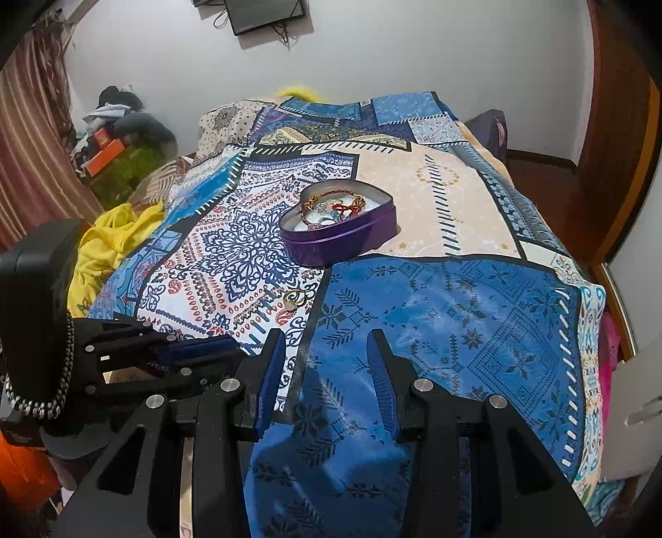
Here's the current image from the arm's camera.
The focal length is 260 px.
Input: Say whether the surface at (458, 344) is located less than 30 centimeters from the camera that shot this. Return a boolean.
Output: True
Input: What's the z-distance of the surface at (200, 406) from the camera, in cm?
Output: 6.5 centimeters
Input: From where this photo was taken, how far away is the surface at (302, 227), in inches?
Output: 9.0 inches
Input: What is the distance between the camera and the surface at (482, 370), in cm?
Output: 11.9 centimeters
